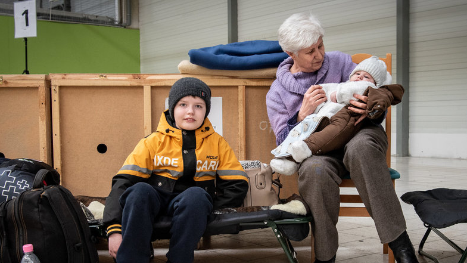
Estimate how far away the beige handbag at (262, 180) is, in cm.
263.5
